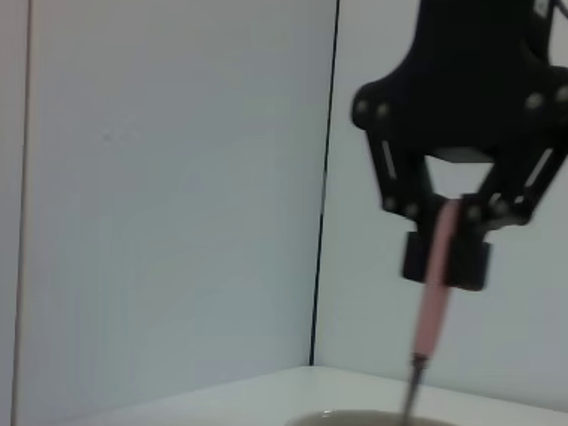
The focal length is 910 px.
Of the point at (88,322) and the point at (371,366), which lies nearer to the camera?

The nearer one is the point at (88,322).

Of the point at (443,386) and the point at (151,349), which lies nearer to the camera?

The nearer one is the point at (151,349).

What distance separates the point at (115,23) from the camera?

67.2 cm, roughly.

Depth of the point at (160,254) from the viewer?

It's about 73.4 cm away.

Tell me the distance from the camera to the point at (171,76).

Looks like 72.9 cm.

